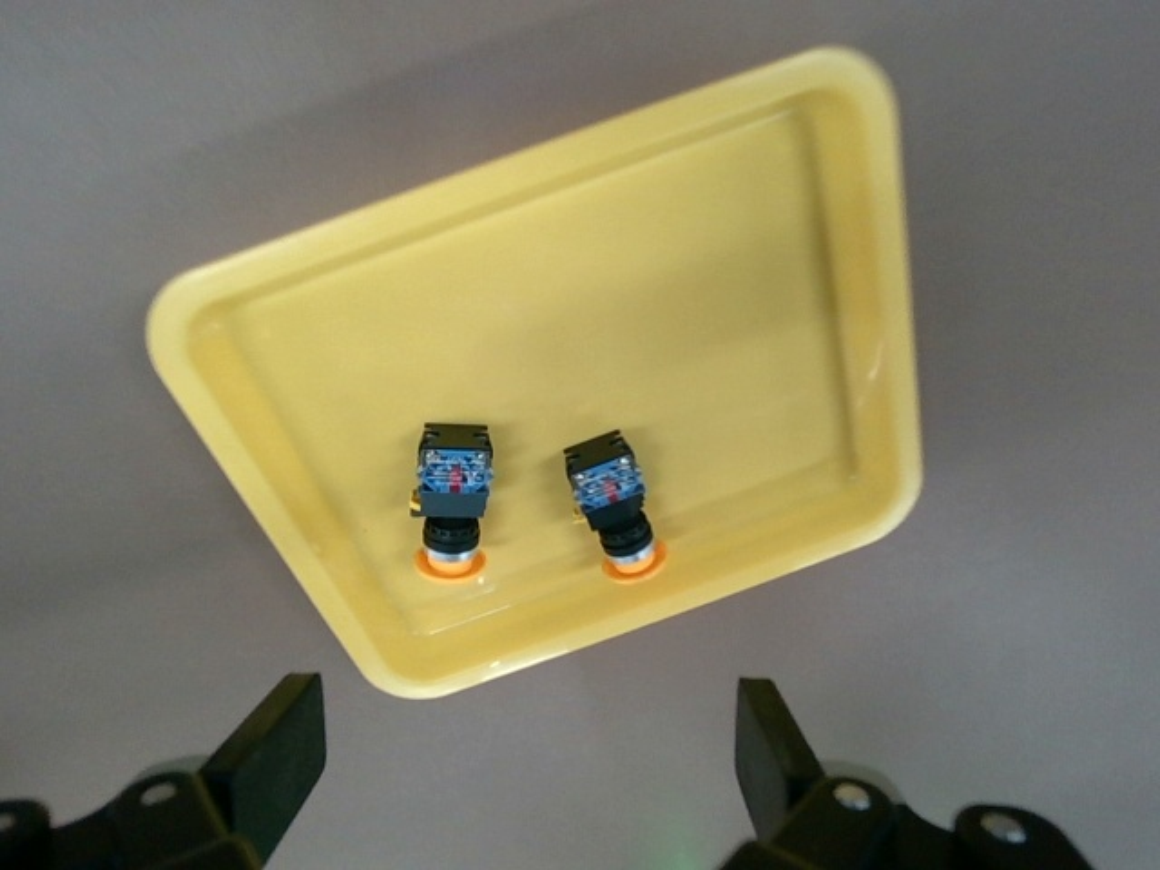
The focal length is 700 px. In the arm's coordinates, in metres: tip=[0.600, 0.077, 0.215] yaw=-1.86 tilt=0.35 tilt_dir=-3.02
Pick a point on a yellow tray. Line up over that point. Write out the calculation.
Yellow tray: at (599, 307)
Going straight down, the gripper lands at: (496, 380)
Offset right in the image ≈ 0.052 m
Offset up in the image ≈ 0.034 m
Image right, in the arm's axes = (cos(yaw), sin(yaw)) = (cos(-1.86), sin(-1.86)) = (-0.285, -0.958)
Image up, in the arm's axes = (-sin(yaw), cos(yaw)) = (0.958, -0.285)
Move = offset right × image right + offset up × image up = 0.052 × (-0.285, -0.958) + 0.034 × (0.958, -0.285) = (0.018, -0.060) m
Target = tip + move = (0.600, 0.077) + (0.018, -0.060) = (0.618, 0.017) m
Length of the move = √(0.018² + (-0.060)²) = 0.063 m
Lined up before moving (within 0.02 m)? 0.063 ≥ 0.02, so no
